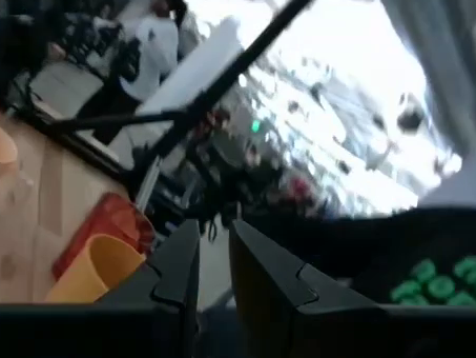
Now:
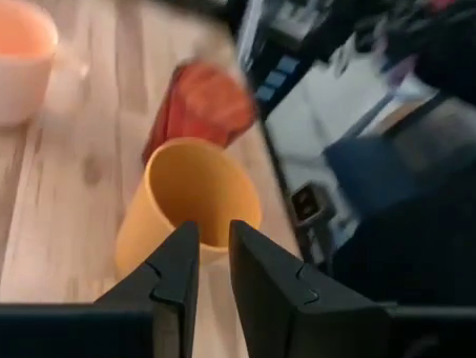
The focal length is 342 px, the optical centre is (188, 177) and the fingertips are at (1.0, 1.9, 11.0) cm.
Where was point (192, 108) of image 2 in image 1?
[114, 224]
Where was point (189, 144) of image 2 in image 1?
[118, 240]
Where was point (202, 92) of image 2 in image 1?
[120, 215]
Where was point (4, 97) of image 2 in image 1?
out of view
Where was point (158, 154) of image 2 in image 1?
[94, 239]
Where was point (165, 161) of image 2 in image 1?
[98, 247]
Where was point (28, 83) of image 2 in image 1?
out of view
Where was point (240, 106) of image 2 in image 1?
[146, 232]
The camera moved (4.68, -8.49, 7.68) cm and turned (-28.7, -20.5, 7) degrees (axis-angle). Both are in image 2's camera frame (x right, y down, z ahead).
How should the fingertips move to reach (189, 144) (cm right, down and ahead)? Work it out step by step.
Same point in image 1: (118, 240)
Lens distortion: small
With the camera's turn undone = (118, 240) rotated by (28.7, 20.5, -7) degrees = (241, 63)
Disparity in y = 63 - 144 = -81 px
Pixels from centre = 63 - 177 = -114 px
Depth = (focal length · move down - pixels from centre · move ahead) / disparity = (342 · (-8.49) - (-114) · 7.68) / (-81) = (-2903.58 - (-875.52)) / (-81) = -2028.06 / (-81) = 25.0 cm
Right of the camera = (x - centre x) · depth / focal length = (189 - 188) · 25.0 / 342 = 0.1 cm
Down from the camera = (y - centre y) · depth / focal length = (144 - 177) · 25.0 / 342 = -2.4 cm
From the fingertips = (right, down, depth) - fingertips = (0.1, -2.4, 25.0) - (1.0, 1.9, 11.0) = (-0.9, -4.3, 14.0) cm
Between the fingers? no
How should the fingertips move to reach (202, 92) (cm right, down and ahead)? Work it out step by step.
Same point in image 1: (120, 215)
Lens distortion: small
With the camera's turn undone = (120, 215) rotated by (28.7, 20.5, -7) degrees = (240, 36)
Disparity in y = 36 - 92 = -56 px
Pixels from centre = 36 - 177 = -141 px
Depth = (focal length · move down - pixels from centre · move ahead) / disparity = (342 · (-8.49) - (-141) · 7.68) / (-56) = (-2903.58 - (-1082.88)) / (-56) = -1820.7 / (-56) = 32.5 cm
Right of the camera = (x - centre x) · depth / focal length = (202 - 188) · 32.5 / 342 = 1.3 cm
Down from the camera = (y - centre y) · depth / focal length = (92 - 177) · 32.5 / 342 = -8.1 cm
From the fingertips = (right, down, depth) - fingertips = (1.3, -8.1, 32.5) - (1.0, 1.9, 11.0) = (0.3, -10.0, 21.5) cm
Between the fingers? no
